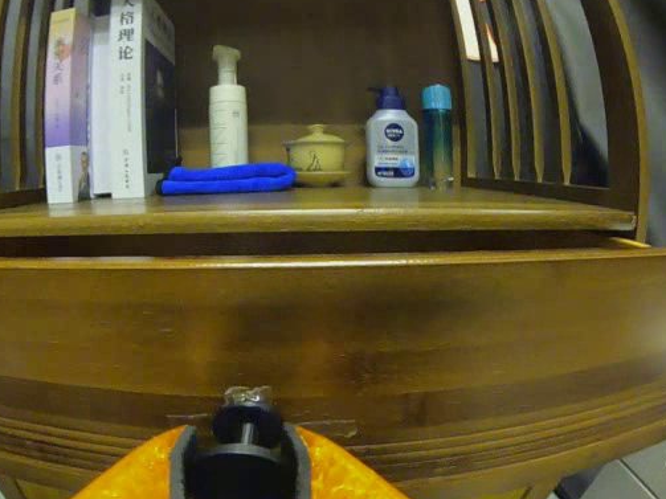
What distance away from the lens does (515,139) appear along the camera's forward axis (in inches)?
17.77

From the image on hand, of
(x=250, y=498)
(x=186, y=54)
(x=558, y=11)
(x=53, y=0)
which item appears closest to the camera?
(x=250, y=498)

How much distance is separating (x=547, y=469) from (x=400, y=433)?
9.3 cm

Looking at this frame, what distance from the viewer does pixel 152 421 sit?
14.2cm

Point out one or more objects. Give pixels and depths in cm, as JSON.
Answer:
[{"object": "drawer", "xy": [265, 352], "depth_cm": 14.1}, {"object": "white-and-blue pump bottle", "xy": [392, 138], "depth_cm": 50.2}, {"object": "folded blue cloth", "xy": [228, 179], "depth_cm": 42.4}, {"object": "white pump bottle", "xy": [227, 110], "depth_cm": 46.6}, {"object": "countertop", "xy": [291, 213], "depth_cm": 25.1}, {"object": "small lidded yellow pot", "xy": [317, 155], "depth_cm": 49.8}]

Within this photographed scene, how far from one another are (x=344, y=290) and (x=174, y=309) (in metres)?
0.06

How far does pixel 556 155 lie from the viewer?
37.7 centimetres

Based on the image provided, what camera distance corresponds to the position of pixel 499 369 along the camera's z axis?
154 mm

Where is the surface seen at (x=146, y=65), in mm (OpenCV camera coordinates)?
(-185, -226, 387)

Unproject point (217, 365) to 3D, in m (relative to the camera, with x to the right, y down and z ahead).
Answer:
(-0.038, 0.046, 0.140)

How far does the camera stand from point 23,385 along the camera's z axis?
13.4 cm

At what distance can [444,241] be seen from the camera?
0.27 metres

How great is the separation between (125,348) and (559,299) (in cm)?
16.2

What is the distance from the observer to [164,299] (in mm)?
133

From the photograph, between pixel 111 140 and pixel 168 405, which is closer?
pixel 168 405

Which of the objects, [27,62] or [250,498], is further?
[27,62]

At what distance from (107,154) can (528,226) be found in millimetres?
395

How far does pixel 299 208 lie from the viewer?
25.6cm
